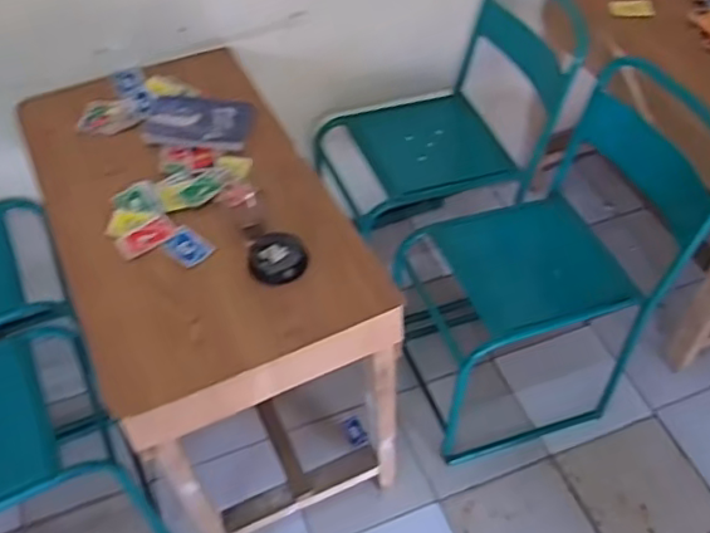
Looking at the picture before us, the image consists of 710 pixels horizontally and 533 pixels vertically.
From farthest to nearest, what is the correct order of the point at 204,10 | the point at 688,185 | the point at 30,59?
the point at 204,10 → the point at 30,59 → the point at 688,185

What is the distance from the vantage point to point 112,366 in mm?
1045

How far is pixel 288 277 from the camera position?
3.853 ft

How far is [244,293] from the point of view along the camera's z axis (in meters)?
1.15

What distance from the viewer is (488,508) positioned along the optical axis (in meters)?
1.60

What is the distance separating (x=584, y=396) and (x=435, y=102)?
0.85 meters

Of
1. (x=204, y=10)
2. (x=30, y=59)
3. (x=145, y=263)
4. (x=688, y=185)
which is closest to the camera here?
(x=145, y=263)

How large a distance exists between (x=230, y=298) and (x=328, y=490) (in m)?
0.57

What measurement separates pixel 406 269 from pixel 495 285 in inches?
10.60

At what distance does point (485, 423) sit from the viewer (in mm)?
1697

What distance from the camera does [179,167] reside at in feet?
4.41

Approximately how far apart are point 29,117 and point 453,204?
47.71 inches

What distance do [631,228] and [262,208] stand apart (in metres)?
1.26

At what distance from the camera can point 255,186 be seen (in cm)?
131.3

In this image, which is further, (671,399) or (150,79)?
(671,399)

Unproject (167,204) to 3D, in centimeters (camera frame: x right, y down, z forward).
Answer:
(-33.0, -10.9, 128.2)

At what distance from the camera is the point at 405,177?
164.6 cm

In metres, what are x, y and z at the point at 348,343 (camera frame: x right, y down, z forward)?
(-0.010, 0.122, 1.135)

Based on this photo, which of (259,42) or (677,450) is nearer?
(677,450)

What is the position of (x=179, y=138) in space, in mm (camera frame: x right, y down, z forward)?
(-334, -242, 1387)

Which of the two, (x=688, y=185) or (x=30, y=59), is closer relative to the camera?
(x=688, y=185)

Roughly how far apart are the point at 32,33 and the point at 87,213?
55.1 centimetres

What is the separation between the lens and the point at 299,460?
162.5cm
